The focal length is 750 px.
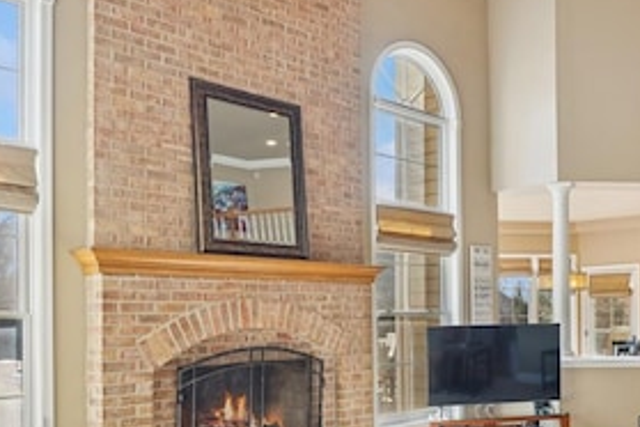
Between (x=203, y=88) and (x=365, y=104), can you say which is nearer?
(x=203, y=88)

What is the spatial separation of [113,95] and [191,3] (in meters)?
0.79

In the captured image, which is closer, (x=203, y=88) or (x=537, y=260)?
(x=203, y=88)

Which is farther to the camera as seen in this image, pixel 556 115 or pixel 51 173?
pixel 556 115

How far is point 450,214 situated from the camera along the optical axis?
21.2 ft

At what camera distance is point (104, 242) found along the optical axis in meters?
4.38

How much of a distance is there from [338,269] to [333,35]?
1.66m

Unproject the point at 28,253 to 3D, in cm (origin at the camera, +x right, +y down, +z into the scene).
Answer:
(-149, 24, 433)

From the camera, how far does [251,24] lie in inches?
203

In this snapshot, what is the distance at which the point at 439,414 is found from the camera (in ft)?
20.1

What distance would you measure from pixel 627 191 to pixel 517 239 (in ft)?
9.81

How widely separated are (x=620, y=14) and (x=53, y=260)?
4.82 metres

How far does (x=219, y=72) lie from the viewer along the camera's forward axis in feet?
16.3

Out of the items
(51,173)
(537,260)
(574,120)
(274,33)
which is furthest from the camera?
(537,260)

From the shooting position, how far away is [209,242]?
4732mm

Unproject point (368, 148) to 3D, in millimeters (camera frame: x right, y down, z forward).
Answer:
(395, -488, 5917)

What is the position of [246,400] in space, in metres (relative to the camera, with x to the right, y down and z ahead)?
(-0.45, 1.19, 4.82)

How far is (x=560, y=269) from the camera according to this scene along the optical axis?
6434mm

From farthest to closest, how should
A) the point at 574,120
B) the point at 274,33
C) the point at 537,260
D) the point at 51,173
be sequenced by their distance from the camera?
1. the point at 537,260
2. the point at 574,120
3. the point at 274,33
4. the point at 51,173

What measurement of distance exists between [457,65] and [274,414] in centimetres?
347

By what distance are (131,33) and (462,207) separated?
3.08 meters

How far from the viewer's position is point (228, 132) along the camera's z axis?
495 cm

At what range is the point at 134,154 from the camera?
4.55 metres
